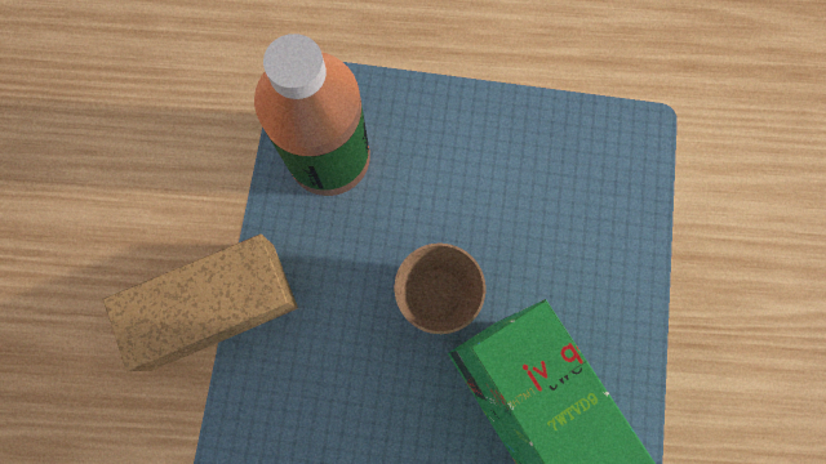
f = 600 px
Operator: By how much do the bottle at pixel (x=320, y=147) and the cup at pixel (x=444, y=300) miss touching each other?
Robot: approx. 0.071 m
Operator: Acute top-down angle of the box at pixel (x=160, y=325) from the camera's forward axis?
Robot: approx. 64 degrees
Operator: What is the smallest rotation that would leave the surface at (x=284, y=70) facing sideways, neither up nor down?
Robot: approx. 90 degrees
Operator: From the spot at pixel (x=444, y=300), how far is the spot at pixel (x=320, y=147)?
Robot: approx. 0.141 m
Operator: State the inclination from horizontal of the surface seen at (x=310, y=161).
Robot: approx. 90 degrees
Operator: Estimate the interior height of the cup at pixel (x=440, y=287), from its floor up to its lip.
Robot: approx. 0.039 m
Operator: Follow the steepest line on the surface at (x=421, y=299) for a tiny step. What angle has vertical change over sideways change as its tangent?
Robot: approx. 1 degree
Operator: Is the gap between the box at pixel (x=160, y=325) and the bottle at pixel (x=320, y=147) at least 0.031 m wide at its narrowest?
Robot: yes
